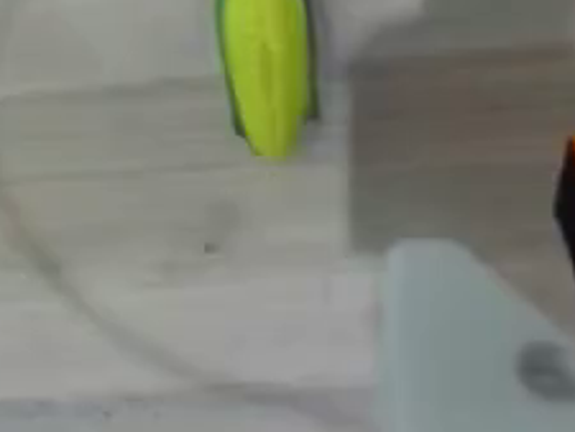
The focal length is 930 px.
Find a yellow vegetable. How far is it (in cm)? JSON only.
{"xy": [264, 39], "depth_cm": 35.3}
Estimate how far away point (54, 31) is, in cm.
40.6
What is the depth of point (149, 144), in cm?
40.3
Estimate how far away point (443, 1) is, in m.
0.391
